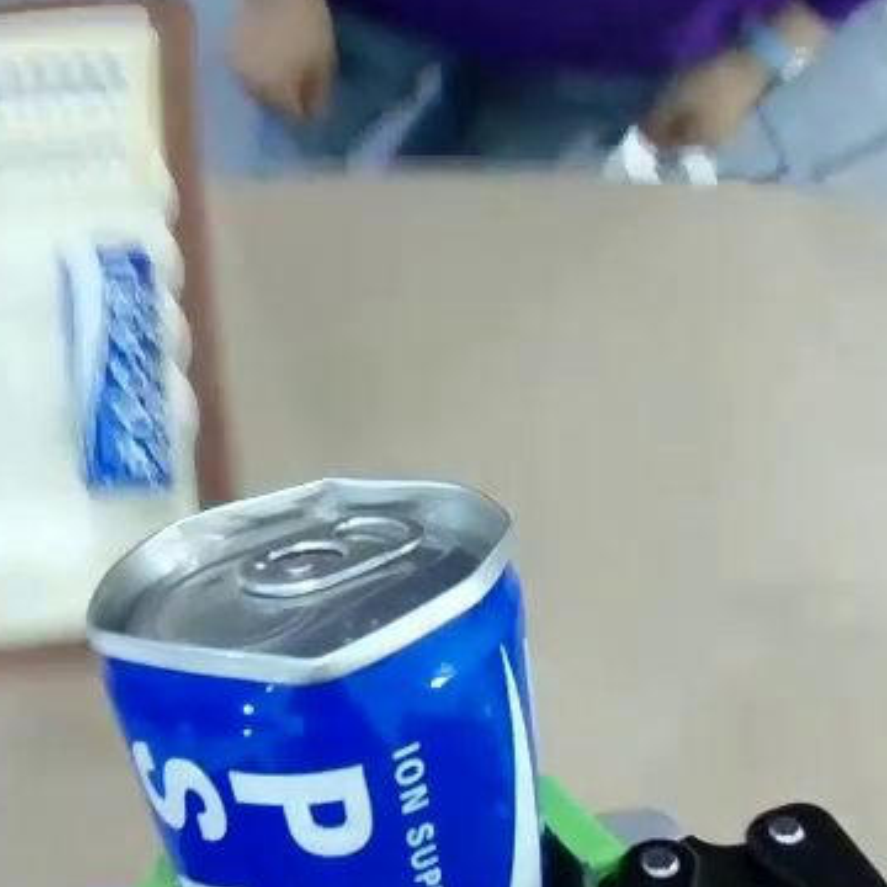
Could you tell me the width of the blue-and-white can seen at <117, 341>?
A. 0.057 m
B. 0.030 m

A.

What's the camera depth reading for the blue-and-white can seen at <117, 341>?
A. 0.930 m
B. 0.476 m

B.

